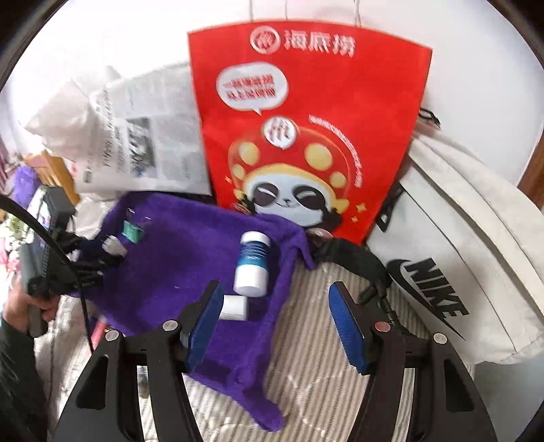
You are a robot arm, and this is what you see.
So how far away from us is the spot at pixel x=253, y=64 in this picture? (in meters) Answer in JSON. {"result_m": 0.146}
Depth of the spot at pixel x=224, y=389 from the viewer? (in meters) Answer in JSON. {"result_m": 0.148}
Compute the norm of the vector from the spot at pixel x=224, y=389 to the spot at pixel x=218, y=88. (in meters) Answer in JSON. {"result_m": 0.296}
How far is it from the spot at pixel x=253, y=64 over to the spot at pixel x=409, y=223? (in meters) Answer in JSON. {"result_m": 0.226}
